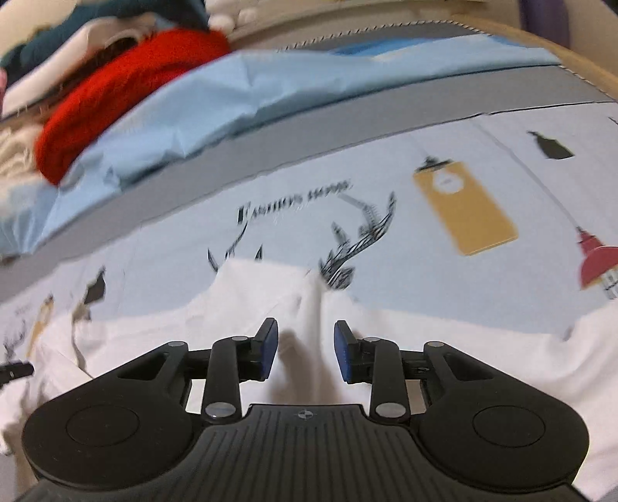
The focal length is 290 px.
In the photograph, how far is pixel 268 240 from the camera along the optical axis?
0.265 metres

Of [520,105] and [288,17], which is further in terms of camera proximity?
[288,17]

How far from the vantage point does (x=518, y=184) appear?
0.214m

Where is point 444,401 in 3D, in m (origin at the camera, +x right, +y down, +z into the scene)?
(0.032, 0.033, 0.056)

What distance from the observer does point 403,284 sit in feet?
0.646

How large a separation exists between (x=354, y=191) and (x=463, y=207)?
0.105m

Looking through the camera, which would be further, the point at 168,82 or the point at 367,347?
the point at 168,82

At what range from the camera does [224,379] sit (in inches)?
2.76

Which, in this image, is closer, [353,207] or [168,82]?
[353,207]

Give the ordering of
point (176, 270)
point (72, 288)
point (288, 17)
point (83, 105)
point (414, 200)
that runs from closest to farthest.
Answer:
1. point (414, 200)
2. point (176, 270)
3. point (72, 288)
4. point (83, 105)
5. point (288, 17)

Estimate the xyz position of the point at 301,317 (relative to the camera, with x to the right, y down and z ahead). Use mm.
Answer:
(-3, 34, 163)

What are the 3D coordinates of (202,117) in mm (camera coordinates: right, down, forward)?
(-181, -244, 437)

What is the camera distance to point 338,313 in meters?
0.169

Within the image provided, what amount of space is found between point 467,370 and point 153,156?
1.801 ft

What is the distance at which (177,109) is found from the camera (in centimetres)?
43.8

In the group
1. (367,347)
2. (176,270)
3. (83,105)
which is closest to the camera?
(367,347)

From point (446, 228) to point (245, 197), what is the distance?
216mm

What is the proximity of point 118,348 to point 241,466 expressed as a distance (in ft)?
0.867

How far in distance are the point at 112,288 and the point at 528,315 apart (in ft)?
1.380

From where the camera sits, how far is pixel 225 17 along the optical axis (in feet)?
2.443

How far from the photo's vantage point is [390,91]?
1.290 ft

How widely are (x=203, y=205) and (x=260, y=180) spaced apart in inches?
3.05

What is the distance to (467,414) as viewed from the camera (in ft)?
0.165
